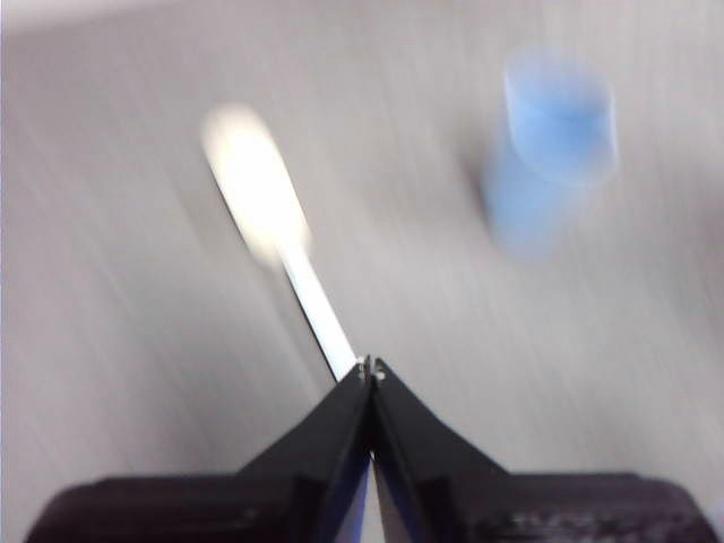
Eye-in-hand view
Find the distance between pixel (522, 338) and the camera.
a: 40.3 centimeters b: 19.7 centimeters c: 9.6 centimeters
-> a: 40.3 centimeters
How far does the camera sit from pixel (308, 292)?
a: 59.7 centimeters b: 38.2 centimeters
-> b: 38.2 centimeters
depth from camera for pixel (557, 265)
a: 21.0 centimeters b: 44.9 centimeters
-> b: 44.9 centimeters
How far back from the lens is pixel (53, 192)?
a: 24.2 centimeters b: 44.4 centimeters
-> b: 44.4 centimeters
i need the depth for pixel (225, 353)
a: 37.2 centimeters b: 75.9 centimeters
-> a: 37.2 centimeters
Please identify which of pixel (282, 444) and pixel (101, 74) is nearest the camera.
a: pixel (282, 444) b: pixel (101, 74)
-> a: pixel (282, 444)
